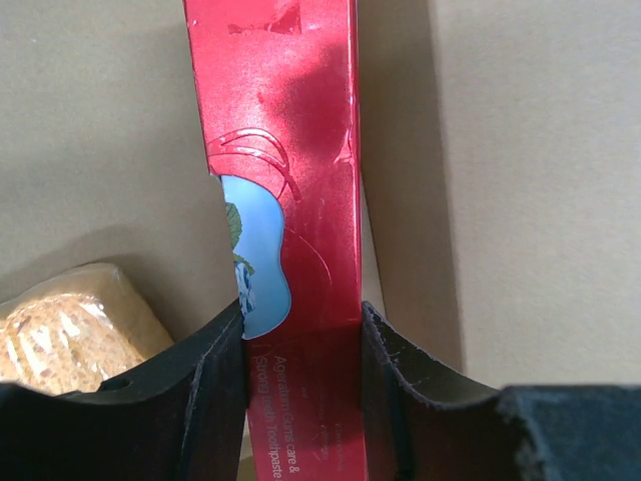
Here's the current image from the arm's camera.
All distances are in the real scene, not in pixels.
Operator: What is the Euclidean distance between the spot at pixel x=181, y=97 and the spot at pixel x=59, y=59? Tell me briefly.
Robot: Just about 4.0 centimeters.
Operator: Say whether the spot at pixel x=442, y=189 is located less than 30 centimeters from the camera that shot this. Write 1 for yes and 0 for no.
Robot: 1
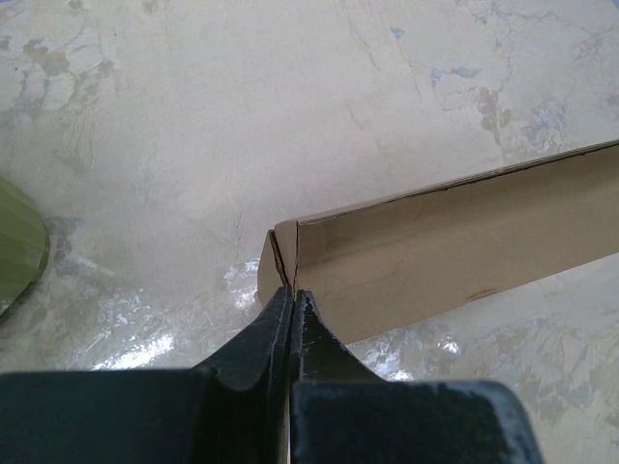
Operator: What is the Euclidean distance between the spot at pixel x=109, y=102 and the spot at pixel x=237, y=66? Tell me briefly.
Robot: Just about 13.3 centimeters.
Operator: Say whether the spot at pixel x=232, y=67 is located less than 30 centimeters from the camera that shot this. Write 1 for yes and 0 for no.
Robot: 0
